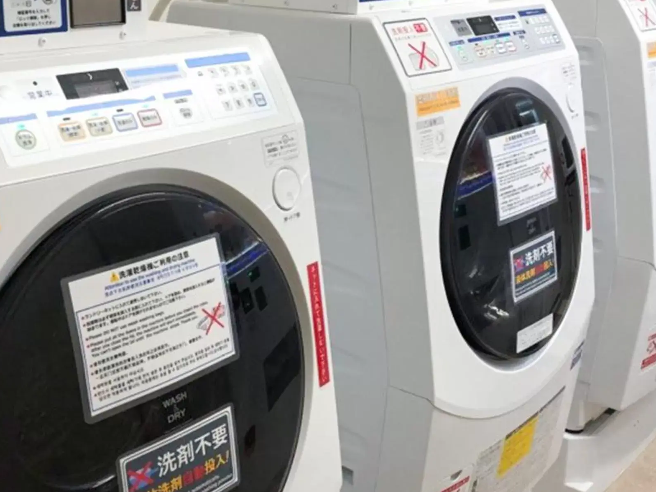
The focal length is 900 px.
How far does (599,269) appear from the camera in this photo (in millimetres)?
2531

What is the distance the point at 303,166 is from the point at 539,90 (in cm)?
77

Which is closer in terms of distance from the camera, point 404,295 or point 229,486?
point 229,486

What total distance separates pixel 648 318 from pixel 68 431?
1.89 meters

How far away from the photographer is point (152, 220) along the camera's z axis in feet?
3.56

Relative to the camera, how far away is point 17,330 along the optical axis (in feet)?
3.17

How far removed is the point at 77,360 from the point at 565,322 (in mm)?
1243

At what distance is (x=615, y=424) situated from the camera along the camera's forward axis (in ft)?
9.20

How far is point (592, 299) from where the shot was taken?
208cm

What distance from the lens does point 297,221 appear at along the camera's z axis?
1270 millimetres

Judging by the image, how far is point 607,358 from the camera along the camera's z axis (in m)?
2.60

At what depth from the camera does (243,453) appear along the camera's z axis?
123 centimetres

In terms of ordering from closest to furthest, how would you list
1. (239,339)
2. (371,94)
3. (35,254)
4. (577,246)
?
(35,254) → (239,339) → (371,94) → (577,246)

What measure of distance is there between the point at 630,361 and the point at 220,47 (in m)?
1.75

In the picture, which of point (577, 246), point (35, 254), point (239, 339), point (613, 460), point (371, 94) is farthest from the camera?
point (613, 460)

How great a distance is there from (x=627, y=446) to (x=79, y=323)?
2270mm

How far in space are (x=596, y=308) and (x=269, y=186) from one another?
1595 mm

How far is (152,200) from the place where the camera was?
1.08m

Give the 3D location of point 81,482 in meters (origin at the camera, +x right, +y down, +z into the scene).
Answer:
(-0.29, 0.28, 1.06)

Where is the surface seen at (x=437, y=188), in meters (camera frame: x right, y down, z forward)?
(0.19, -0.10, 1.60)

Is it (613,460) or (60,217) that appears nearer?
(60,217)

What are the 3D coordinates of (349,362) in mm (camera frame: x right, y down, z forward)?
(41, 222, 1755)

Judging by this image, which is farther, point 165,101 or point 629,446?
point 629,446
